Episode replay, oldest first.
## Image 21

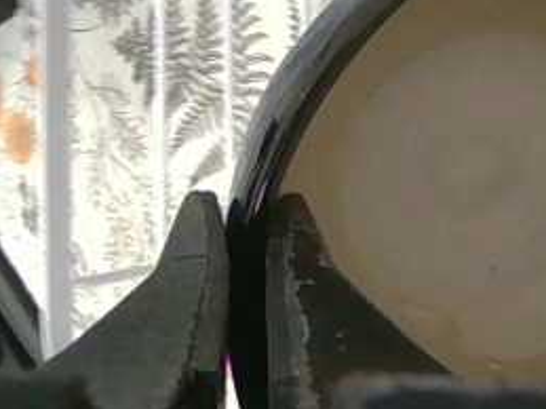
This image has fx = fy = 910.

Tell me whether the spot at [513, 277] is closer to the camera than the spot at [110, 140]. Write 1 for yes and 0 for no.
1
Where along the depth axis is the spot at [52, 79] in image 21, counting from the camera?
0.457 meters
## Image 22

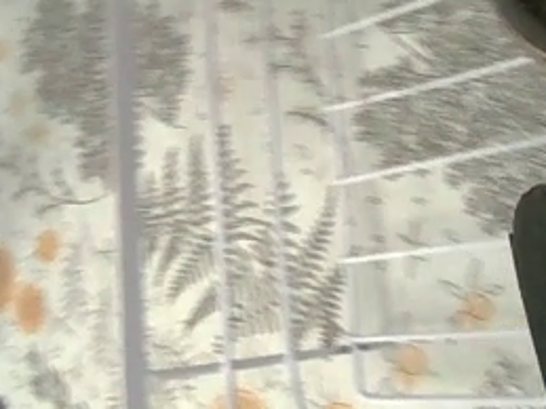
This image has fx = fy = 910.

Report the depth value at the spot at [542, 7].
0.249 meters
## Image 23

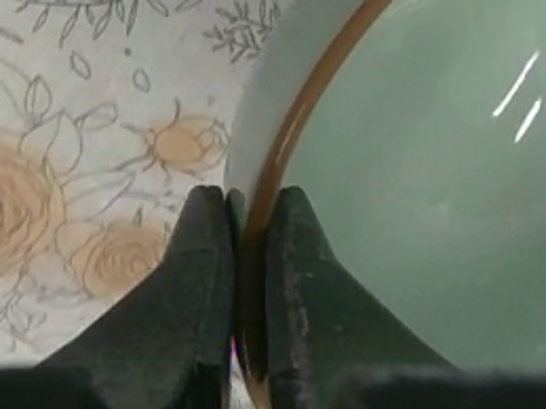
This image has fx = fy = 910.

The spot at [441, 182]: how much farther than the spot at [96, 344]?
0.086 meters
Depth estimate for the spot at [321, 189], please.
0.159 meters
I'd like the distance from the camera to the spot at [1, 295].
0.250 meters
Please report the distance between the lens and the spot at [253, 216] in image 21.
0.126 meters
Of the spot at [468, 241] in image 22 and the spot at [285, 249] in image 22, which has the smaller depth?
the spot at [468, 241] in image 22
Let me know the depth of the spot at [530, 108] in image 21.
0.157 meters
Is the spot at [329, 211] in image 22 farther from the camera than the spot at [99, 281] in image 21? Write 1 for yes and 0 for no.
0
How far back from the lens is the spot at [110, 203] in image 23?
0.242 meters
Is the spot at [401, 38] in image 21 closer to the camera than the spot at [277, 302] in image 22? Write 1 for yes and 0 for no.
1
